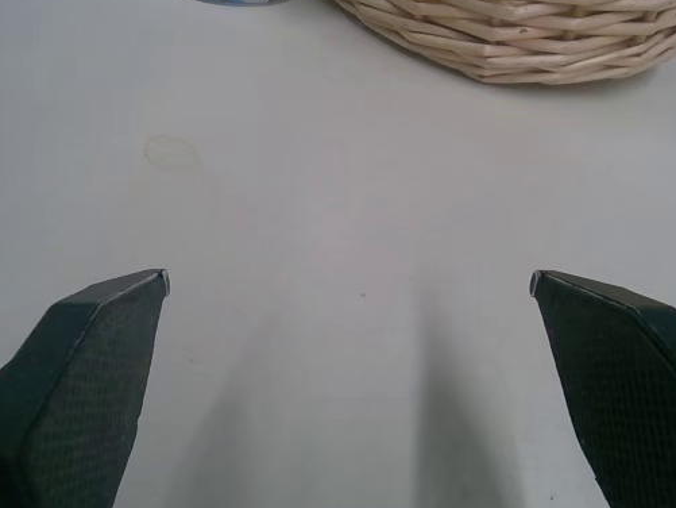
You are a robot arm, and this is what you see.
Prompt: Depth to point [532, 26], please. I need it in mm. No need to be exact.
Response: That's 215mm.

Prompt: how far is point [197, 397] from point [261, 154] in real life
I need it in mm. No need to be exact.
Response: Around 99mm, point to point.

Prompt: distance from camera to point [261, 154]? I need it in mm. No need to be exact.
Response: The camera is 196mm from point [261, 154].

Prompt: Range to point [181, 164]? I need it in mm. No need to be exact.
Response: 188mm from the camera.

